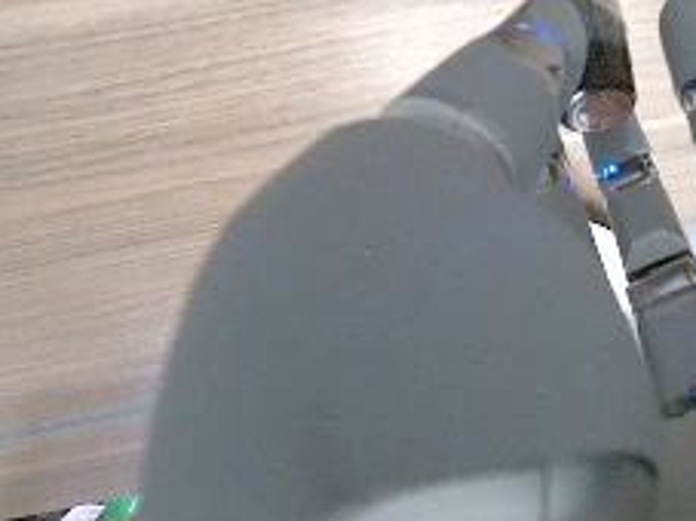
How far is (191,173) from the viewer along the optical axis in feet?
0.979

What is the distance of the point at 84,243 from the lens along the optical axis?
0.346m

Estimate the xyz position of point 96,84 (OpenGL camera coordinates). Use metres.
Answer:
(-0.077, 0.053, -0.253)

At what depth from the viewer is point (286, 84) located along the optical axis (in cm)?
25.2

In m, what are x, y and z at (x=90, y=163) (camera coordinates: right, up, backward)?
(-0.091, 0.034, -0.291)

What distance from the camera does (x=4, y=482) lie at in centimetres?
71.9

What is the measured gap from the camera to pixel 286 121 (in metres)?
0.271

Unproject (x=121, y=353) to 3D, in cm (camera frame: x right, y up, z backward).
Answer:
(-12.8, -5.1, -46.7)

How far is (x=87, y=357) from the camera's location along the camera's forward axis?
0.467m

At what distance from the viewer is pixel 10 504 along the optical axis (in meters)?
0.803

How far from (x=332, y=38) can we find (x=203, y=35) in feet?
0.127

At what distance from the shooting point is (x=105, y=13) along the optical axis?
226 millimetres

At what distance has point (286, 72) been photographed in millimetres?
247
